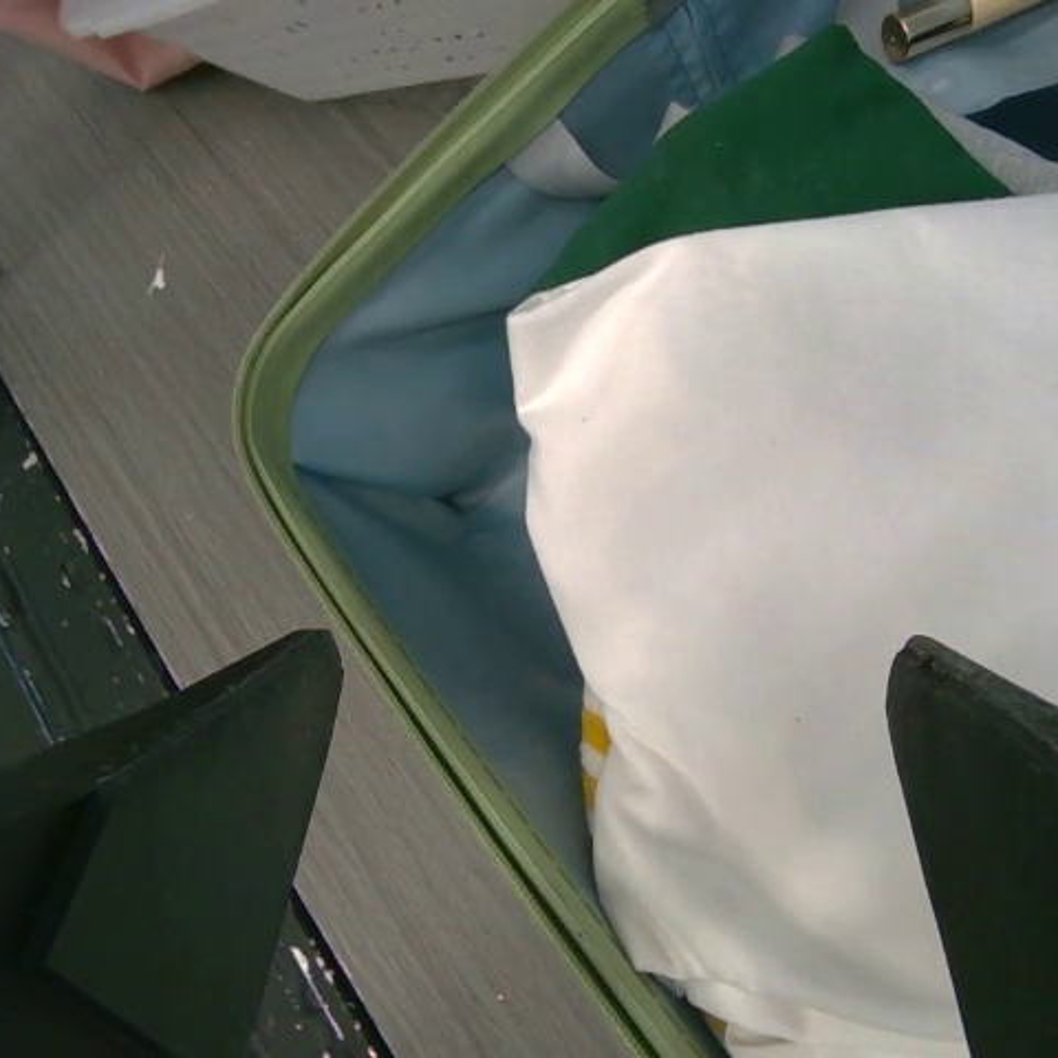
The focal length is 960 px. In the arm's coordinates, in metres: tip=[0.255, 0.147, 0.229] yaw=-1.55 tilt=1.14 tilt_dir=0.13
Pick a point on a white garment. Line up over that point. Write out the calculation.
White garment: pixel (1045, 428)
Where the gripper would land: (704, 708)
Error right in the image ≈ 0.087 m
Error up in the image ≈ 0.063 m
Image right, in the arm's axes = (cos(yaw), sin(yaw)) = (cos(-1.55), sin(-1.55)) = (0.021, -1.000)
Image up, in the arm's axes = (-sin(yaw), cos(yaw)) = (1.000, 0.021)
Move = error right × image right + error up × image up = 0.087 × (0.021, -1.000) + 0.063 × (1.000, 0.021) = (0.065, -0.086) m
Goal = tip + move = (0.255, 0.147) + (0.065, -0.086) = (0.320, 0.061) m
Length of the move = √(0.065² + (-0.086)²) = 0.108 m
Lined up to begin with (within 0.02 m)? 0.108 ≥ 0.02, so no
